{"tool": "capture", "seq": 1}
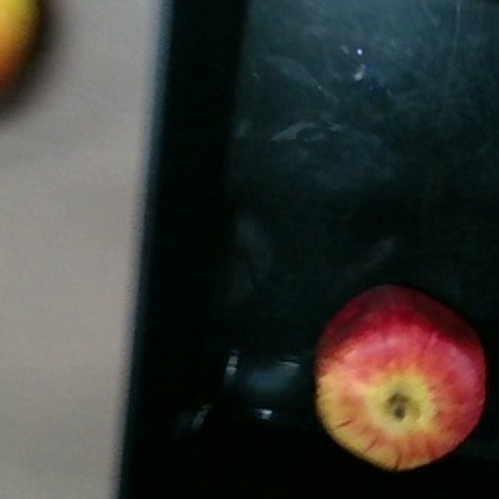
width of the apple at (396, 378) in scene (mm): 71
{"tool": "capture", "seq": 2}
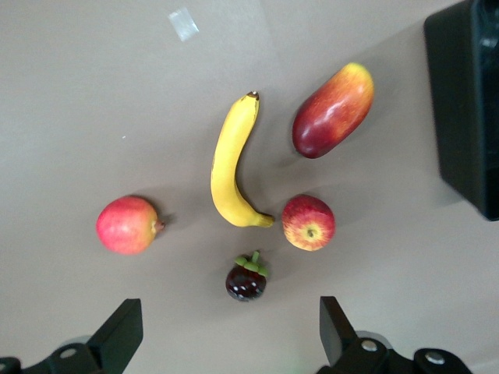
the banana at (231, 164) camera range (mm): 388
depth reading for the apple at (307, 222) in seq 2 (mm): 389
